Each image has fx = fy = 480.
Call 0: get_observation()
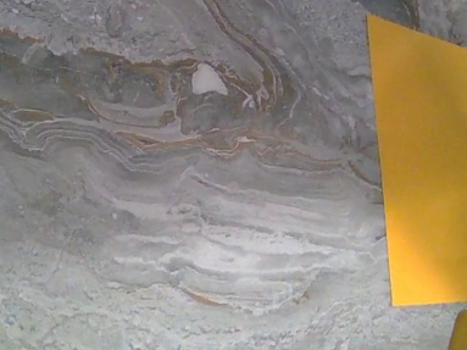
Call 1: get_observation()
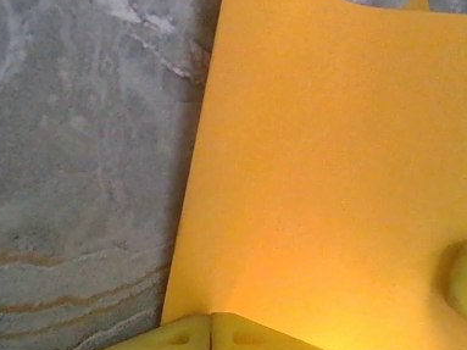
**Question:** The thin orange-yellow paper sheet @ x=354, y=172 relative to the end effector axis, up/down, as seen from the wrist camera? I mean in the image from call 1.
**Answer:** Just 27 mm up.

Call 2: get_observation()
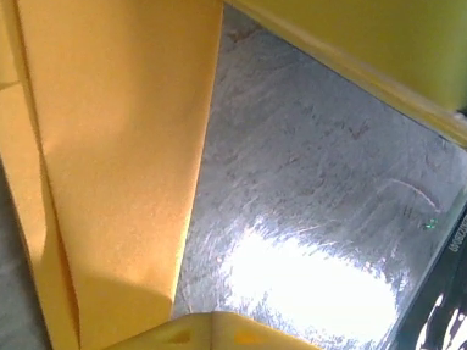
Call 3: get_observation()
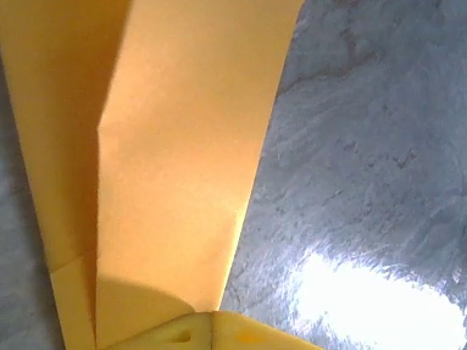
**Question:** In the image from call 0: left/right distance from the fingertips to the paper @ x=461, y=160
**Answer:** 189 mm right, approximately.

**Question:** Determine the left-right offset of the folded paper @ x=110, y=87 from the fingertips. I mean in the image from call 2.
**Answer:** About 13 mm left, I think.

